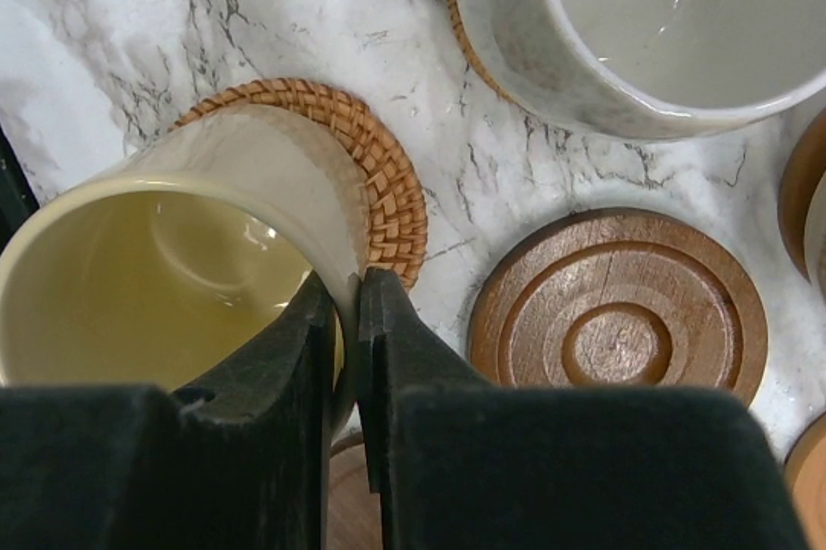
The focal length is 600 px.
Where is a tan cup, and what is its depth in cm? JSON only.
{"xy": [168, 258], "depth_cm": 18.6}
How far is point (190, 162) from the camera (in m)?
0.13
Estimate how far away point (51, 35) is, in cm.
21.7
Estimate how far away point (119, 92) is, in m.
0.22
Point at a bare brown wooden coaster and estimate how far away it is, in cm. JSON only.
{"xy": [613, 297], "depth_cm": 22.0}
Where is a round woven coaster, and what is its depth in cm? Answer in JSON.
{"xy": [399, 217], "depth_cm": 22.1}
